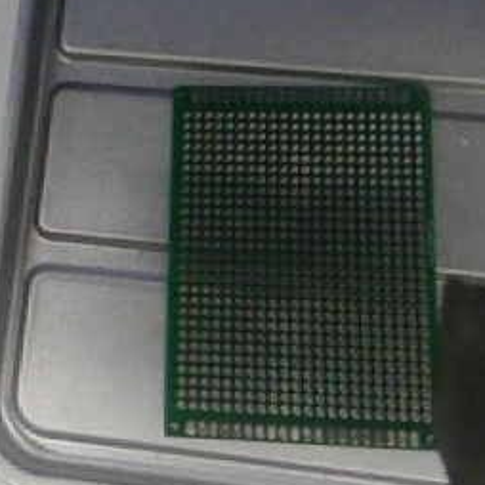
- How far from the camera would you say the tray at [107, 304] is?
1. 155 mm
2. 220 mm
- 2
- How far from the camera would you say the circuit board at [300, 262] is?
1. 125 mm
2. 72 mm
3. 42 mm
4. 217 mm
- 4
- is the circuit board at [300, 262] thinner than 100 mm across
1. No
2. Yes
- 2
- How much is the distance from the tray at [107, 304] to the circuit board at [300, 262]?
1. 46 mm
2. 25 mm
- 1
